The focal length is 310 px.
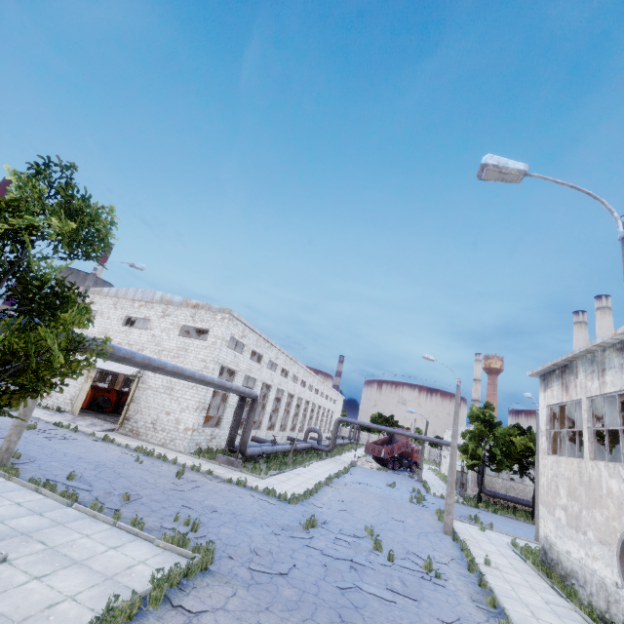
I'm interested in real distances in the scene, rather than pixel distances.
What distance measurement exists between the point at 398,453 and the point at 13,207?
173ft

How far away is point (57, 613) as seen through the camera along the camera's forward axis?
593cm

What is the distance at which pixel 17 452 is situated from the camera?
13594 mm

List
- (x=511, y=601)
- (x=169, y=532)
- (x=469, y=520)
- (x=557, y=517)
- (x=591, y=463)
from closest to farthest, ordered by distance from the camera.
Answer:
(x=169, y=532), (x=511, y=601), (x=591, y=463), (x=557, y=517), (x=469, y=520)

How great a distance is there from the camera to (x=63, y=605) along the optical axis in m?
6.15

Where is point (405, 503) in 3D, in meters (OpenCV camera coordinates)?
(7.05, 14.51, 23.62)

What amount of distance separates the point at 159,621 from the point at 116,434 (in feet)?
70.0

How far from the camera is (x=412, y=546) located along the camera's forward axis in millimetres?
14453

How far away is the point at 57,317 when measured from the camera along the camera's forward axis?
7.47m

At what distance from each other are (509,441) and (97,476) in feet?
115

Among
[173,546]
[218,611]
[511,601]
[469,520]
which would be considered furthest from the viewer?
[469,520]

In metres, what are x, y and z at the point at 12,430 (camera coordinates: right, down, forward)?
(-12.01, 4.75, 12.50)

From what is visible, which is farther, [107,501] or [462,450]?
[462,450]

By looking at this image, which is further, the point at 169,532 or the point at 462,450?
the point at 462,450

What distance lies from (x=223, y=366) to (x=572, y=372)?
23.4 meters

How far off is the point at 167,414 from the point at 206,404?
10.0 ft

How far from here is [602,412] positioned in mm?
17406

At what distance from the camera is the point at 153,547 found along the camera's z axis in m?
9.07

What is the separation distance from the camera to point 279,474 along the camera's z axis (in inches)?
920

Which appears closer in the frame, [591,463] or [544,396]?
[591,463]

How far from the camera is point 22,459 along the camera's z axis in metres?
13.7

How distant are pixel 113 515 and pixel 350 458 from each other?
41378mm

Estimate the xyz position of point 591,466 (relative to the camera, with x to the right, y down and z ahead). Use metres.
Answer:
(11.57, 6.40, 12.92)
